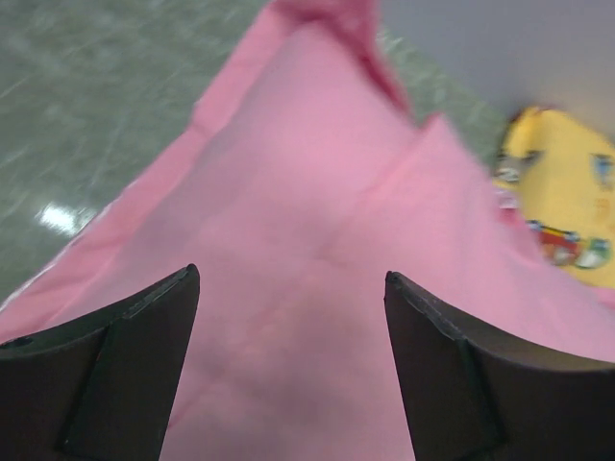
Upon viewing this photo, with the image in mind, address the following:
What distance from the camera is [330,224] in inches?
9.10

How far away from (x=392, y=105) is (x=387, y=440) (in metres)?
0.235

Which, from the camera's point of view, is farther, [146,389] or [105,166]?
[105,166]

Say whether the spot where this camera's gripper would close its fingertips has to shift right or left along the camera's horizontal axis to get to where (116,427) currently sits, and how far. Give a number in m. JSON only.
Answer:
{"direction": "left", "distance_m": 0.039}

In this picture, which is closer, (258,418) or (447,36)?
(258,418)

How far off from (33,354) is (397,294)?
0.338 ft

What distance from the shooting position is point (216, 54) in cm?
42.6

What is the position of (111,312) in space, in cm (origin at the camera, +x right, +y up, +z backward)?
(-5.0, -2.1, -9.7)

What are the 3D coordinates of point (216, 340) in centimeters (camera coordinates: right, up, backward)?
(-5.3, -6.3, -22.1)

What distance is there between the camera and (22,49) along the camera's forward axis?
13.56 inches

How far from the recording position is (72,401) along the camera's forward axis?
71 millimetres

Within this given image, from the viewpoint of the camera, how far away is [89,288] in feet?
0.891

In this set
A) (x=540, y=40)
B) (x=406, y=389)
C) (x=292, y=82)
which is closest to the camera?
(x=406, y=389)

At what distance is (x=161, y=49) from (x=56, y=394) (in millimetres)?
417

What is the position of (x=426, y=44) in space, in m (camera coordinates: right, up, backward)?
(0.179, 0.281, -0.556)

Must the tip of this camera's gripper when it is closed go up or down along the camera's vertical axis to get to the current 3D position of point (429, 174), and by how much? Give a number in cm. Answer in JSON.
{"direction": "up", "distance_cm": 5.6}

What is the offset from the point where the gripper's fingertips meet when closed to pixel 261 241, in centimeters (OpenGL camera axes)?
(-2.2, 1.2, -8.5)

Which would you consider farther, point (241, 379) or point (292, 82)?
point (292, 82)

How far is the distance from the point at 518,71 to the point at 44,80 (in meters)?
0.600

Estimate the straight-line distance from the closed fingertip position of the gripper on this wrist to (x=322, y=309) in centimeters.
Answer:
7.9

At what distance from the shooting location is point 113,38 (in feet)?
1.247

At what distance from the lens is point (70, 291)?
0.272 meters

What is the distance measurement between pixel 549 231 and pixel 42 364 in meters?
0.595

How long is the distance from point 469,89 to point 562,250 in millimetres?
284

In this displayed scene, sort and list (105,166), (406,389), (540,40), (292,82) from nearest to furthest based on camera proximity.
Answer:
(406,389) → (292,82) → (105,166) → (540,40)

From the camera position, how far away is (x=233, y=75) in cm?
31.8

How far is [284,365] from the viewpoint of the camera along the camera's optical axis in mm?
220
